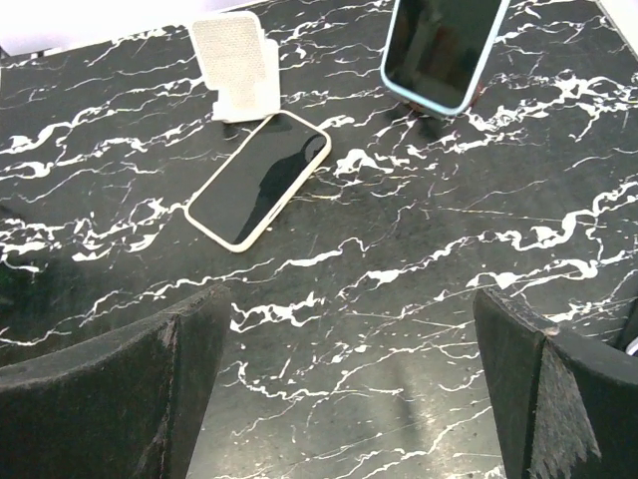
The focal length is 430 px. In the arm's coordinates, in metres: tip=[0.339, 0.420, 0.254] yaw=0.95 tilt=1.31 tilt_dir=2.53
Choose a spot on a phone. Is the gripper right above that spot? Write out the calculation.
Phone: pixel (233, 207)
Where the gripper would land: (368, 383)
Offset right in the picture ~ -0.128 m
Offset up in the picture ~ 0.160 m
Picture right, in the arm's axes = (cos(yaw), sin(yaw)) = (cos(0.95), sin(0.95)) = (0.582, 0.813)
Picture up, in the arm's axes = (-sin(yaw), cos(yaw)) = (-0.813, 0.582)
Move = offset right * picture right + offset up * picture up = -0.128 * (0.582, 0.813) + 0.160 * (-0.813, 0.582) = (-0.205, -0.011) m
New position = tip + move = (0.339, 0.420) + (-0.205, -0.011) = (0.134, 0.409) m
Distance to move = sqrt((-0.205)**2 + (-0.011)**2) = 0.205 m
Lined up (within 0.02 m)? 0.205 >= 0.02, so no
